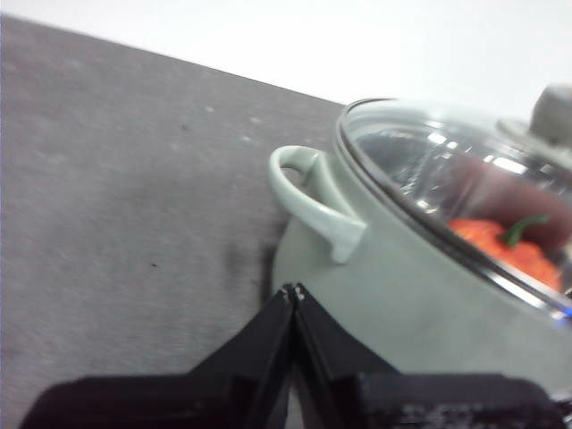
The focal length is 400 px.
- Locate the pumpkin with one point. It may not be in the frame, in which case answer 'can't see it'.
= x=500, y=246
